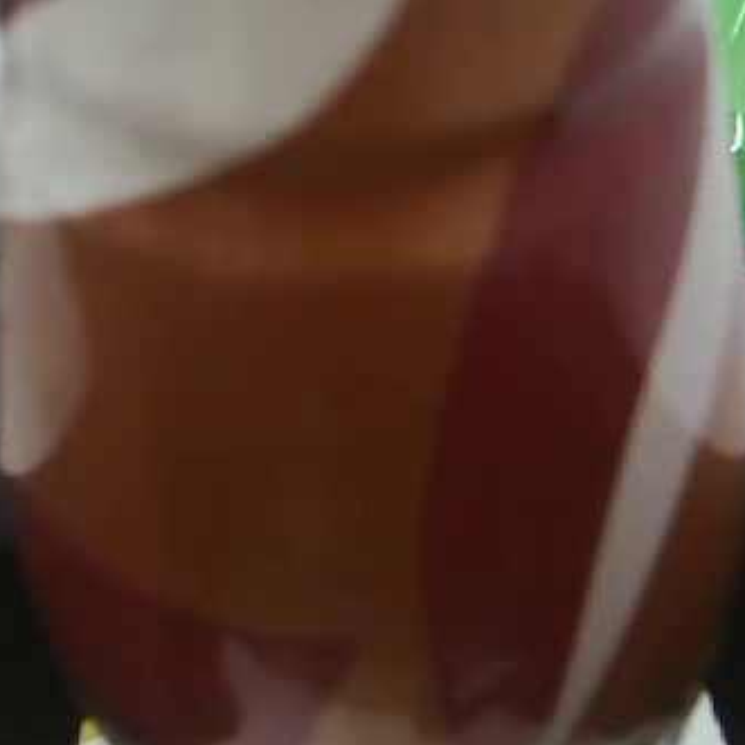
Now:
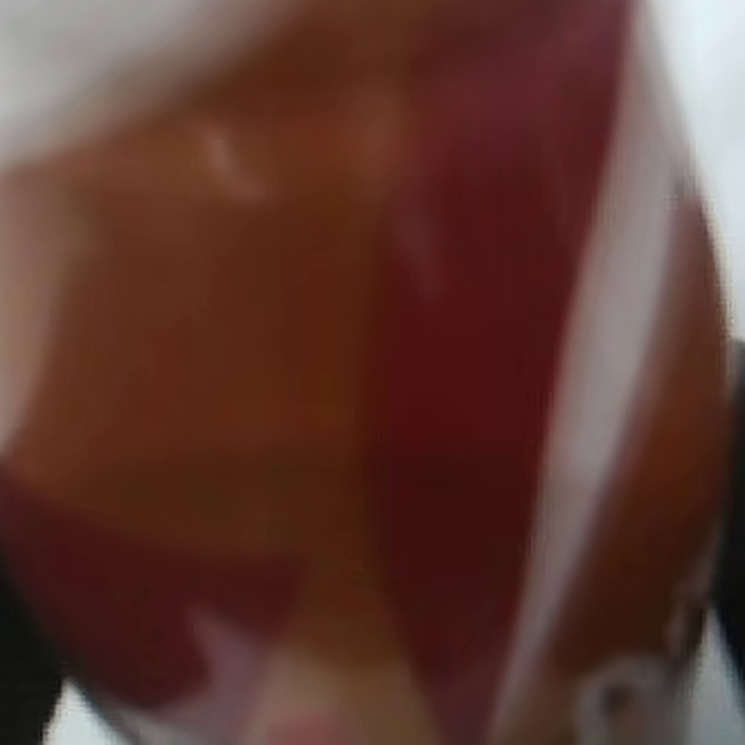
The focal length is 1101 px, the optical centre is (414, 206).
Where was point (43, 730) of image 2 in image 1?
on the gripper
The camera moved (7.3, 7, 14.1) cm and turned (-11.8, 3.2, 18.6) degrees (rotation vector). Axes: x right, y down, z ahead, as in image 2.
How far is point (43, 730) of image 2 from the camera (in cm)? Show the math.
Same point in image 1: it moves with the camera, so can't triangulate
Depth ~ 10.3 cm
